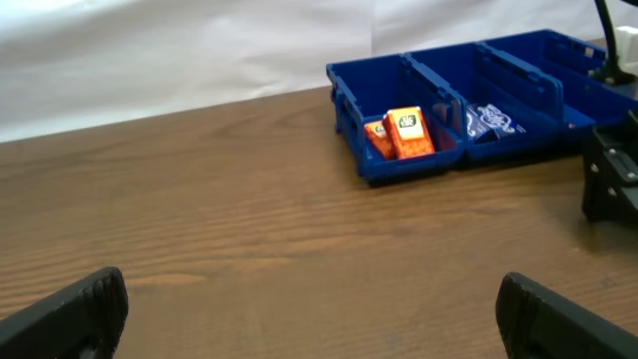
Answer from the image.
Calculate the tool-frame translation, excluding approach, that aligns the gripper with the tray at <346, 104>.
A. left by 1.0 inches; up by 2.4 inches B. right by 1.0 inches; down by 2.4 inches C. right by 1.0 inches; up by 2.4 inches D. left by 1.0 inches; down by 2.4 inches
B
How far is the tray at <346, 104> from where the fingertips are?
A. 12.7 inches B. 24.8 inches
A
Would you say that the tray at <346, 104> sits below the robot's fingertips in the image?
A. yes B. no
B
